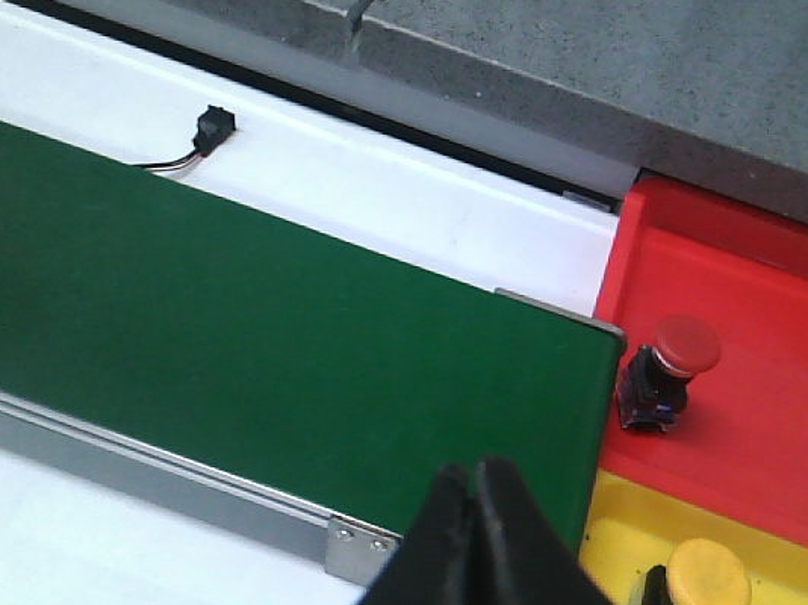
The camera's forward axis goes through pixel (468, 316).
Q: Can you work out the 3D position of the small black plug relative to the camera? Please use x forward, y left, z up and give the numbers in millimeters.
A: 539, 181, 139
